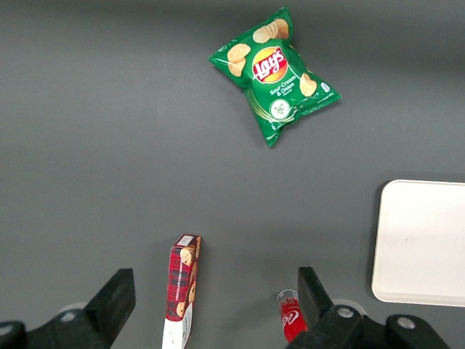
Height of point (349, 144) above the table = 0.0 cm
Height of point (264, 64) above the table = 7.6 cm
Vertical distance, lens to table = 59.8 cm
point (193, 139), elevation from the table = 0.0 cm
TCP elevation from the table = 44.0 cm
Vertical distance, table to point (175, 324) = 9.4 cm
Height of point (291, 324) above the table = 11.1 cm
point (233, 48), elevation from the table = 5.7 cm
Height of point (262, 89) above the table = 6.8 cm
